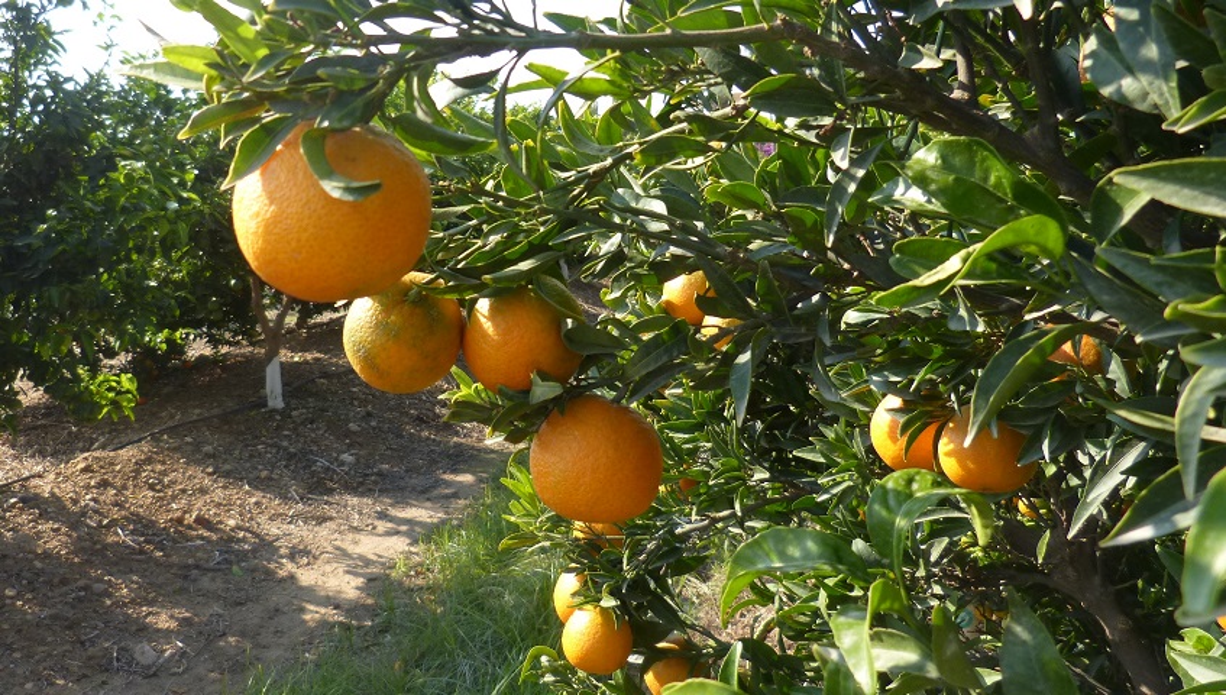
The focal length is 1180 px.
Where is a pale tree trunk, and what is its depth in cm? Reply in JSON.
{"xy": [271, 342], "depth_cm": 418.3}
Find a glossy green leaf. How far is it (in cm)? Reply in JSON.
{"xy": [966, 259], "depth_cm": 47.3}
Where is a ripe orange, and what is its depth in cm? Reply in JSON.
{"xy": [330, 225], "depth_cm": 54.4}
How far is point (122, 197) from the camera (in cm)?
294.2
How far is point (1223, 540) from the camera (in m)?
0.384
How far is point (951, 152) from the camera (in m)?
0.510
